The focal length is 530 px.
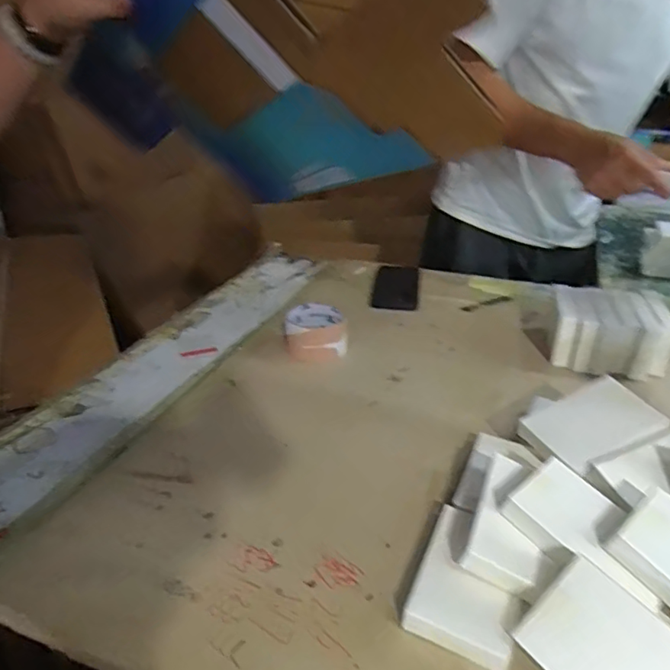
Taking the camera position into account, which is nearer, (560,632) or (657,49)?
(560,632)

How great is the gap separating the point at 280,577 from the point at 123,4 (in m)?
0.533

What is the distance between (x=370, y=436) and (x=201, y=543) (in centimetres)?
20.8

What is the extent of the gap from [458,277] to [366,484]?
54.7 cm

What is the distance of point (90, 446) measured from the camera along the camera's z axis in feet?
1.835

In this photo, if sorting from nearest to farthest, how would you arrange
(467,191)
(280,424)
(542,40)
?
(280,424) < (542,40) < (467,191)

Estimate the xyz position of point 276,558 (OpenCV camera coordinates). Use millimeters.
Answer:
(-48, 184, 437)

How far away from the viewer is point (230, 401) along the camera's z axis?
627mm

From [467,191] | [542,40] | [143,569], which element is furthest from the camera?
[467,191]

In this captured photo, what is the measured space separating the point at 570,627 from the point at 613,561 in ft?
0.197

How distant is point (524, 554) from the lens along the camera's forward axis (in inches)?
15.52

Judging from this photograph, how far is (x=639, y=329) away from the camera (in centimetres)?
65.2

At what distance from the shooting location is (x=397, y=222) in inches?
91.27

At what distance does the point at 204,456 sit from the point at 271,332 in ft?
0.903

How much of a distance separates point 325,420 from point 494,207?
2.270ft

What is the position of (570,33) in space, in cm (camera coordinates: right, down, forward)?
(39.3, -50.3, 90.1)

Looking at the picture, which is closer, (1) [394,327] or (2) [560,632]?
(2) [560,632]

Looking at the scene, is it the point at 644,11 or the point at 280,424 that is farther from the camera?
the point at 644,11

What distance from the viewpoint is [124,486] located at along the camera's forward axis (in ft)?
1.619

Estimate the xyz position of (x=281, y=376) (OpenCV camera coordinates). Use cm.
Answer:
(-6.8, 5.3, 67.5)

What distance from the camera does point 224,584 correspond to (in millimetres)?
413

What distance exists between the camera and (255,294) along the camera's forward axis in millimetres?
925

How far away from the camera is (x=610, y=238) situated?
124.2cm
